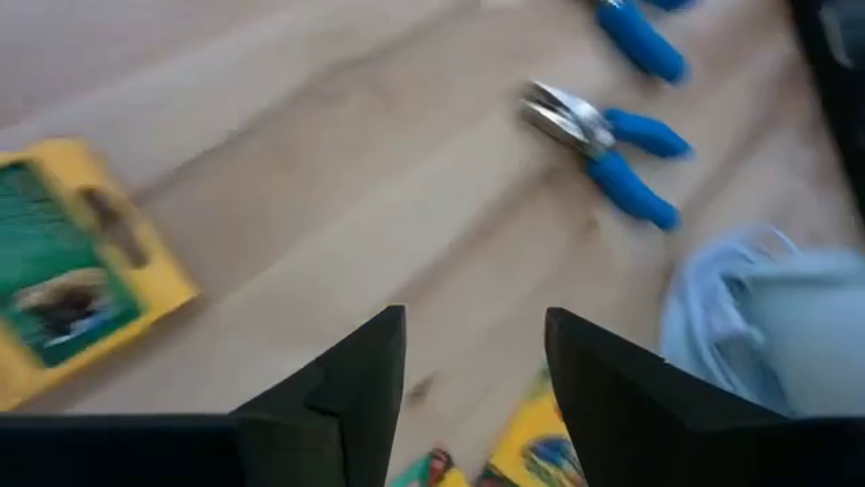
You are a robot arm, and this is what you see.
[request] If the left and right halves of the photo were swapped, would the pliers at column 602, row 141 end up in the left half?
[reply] yes
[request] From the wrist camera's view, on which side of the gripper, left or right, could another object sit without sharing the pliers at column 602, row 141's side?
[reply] left
